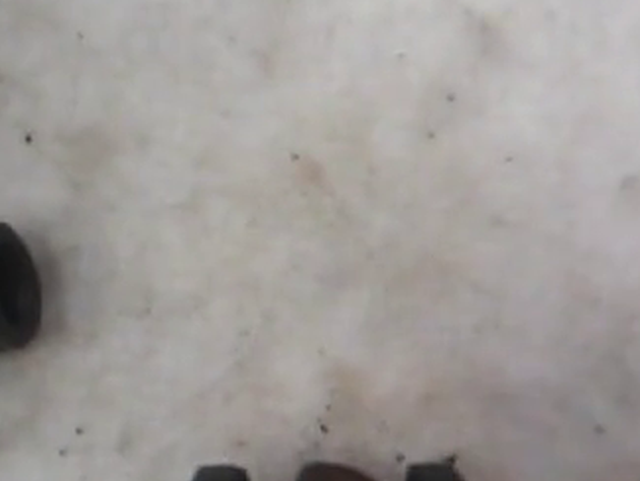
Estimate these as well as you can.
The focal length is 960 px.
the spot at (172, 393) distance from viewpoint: 5 in
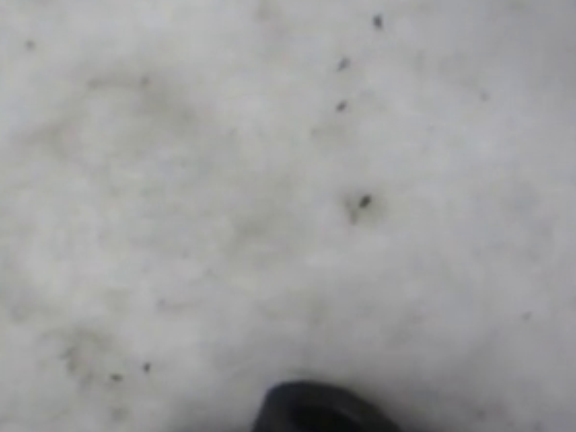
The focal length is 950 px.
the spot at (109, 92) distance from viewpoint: 4 in
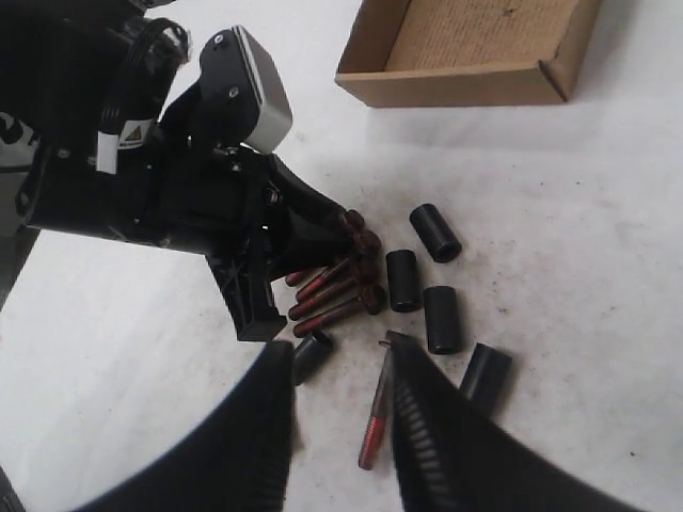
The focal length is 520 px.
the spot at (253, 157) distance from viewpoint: 11 in
